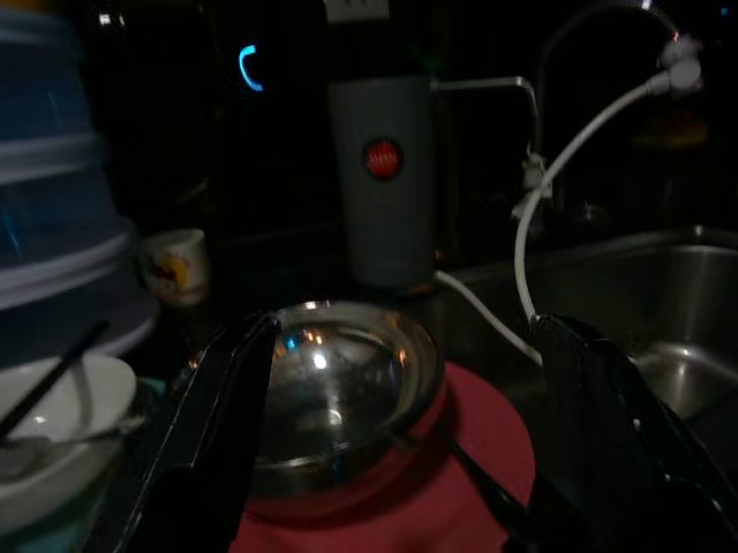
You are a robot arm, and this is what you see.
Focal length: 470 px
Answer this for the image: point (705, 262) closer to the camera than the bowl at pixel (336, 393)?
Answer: no
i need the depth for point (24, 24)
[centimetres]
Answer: Around 38.3 cm.
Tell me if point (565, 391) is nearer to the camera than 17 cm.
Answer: yes
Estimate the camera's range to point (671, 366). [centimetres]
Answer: It's roughly 70.8 cm from the lens.
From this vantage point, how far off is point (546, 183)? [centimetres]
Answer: The depth is 55.2 cm.
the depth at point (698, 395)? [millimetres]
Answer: Roughly 666 mm.
